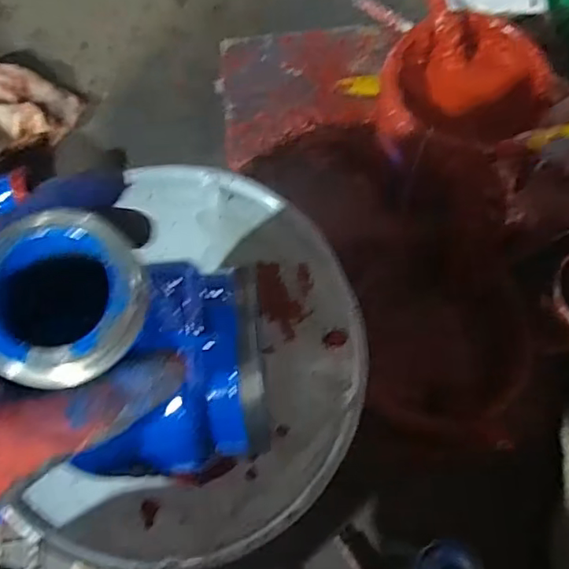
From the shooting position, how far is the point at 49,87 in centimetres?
83.6

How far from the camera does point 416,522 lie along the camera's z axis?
704 millimetres

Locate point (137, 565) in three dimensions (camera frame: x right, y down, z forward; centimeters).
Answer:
(-9.8, 18.6, 36.6)

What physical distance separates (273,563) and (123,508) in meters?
0.34

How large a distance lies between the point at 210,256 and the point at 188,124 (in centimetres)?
51.1

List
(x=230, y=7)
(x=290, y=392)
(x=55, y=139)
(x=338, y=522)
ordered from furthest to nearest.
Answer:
(x=230, y=7) > (x=55, y=139) > (x=338, y=522) > (x=290, y=392)

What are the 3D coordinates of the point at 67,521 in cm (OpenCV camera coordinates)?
(-14.9, 16.2, 37.7)

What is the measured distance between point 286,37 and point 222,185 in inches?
12.30

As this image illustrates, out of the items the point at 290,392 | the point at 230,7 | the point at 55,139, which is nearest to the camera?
the point at 290,392

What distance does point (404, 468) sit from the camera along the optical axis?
28.28 inches

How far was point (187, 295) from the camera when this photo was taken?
0.28 meters

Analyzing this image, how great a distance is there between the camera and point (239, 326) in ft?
0.87

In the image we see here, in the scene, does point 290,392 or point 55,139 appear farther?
point 55,139

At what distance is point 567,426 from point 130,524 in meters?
0.53

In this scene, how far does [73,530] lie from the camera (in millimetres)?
376

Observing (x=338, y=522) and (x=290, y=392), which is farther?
(x=338, y=522)

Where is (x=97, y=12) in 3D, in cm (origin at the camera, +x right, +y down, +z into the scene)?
(-29.5, -42.3, 90.5)

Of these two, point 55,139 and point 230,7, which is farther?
point 230,7

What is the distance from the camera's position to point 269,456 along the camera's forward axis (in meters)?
0.39

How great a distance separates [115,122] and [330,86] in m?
0.37

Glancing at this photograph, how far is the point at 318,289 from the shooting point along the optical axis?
0.43 metres

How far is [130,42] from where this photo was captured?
89.5 cm

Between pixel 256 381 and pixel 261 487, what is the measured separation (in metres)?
0.16
